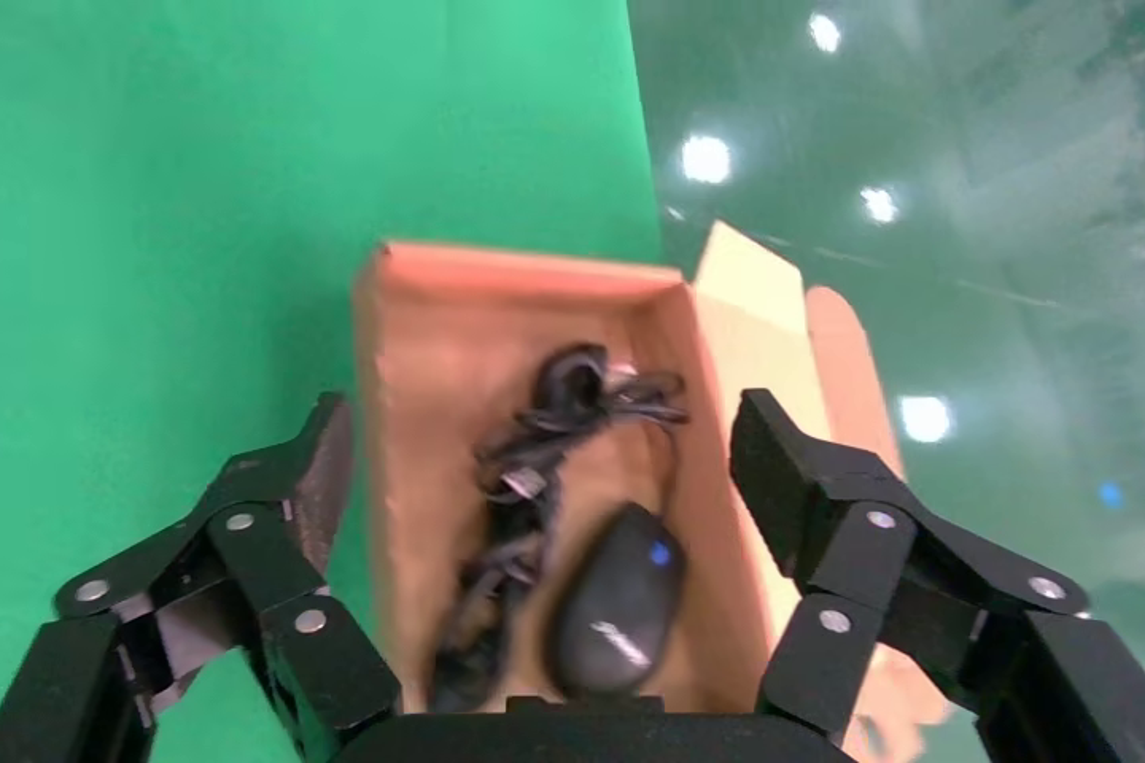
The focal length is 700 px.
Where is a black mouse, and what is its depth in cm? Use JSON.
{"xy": [617, 606], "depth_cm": 32.6}
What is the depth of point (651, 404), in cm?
37.3
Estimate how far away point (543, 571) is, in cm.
31.7
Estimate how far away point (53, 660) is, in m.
0.082
